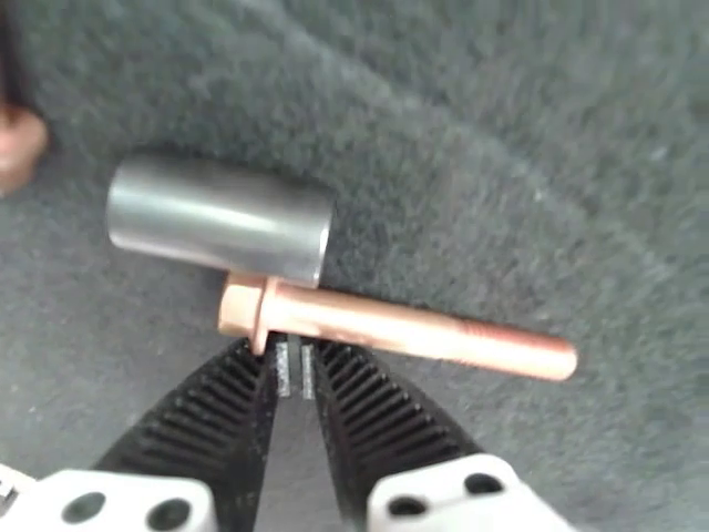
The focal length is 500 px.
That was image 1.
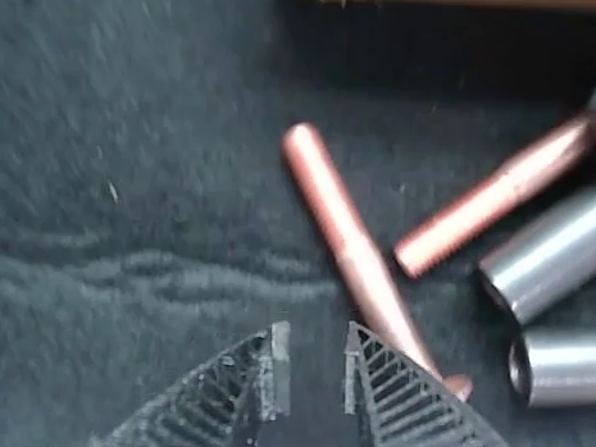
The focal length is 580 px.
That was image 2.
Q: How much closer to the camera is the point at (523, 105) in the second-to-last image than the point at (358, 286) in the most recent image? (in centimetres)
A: 3.9 cm
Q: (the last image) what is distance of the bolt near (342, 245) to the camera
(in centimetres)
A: about 12.5 cm
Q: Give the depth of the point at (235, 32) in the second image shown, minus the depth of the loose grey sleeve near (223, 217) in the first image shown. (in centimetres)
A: 3.8 cm
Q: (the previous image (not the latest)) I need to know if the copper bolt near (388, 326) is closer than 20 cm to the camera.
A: yes
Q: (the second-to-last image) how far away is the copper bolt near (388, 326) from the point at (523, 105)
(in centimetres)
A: about 5.5 cm
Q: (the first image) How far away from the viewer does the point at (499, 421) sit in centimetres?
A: about 13.9 cm
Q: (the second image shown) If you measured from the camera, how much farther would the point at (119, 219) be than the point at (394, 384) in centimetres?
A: about 3.3 cm
